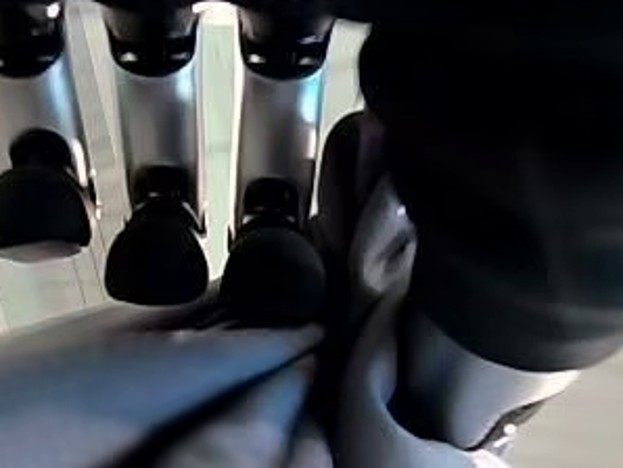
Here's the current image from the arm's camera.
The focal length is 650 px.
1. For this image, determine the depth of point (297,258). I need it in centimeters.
12.7
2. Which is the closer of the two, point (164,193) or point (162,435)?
point (162,435)
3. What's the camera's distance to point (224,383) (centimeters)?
9.8
